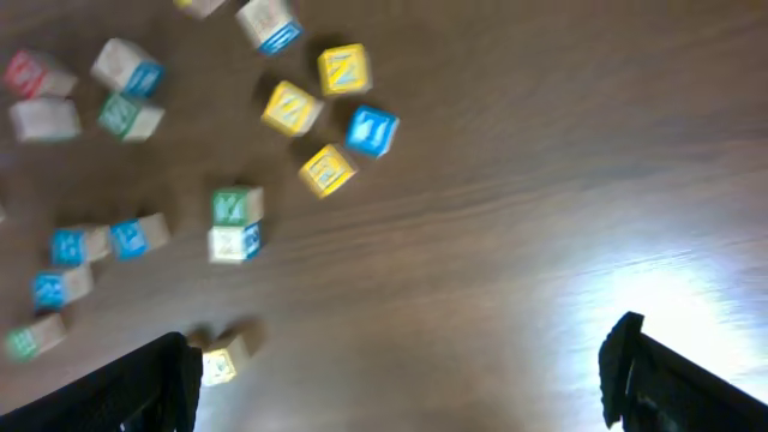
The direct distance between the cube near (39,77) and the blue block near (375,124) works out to 29.5cm.
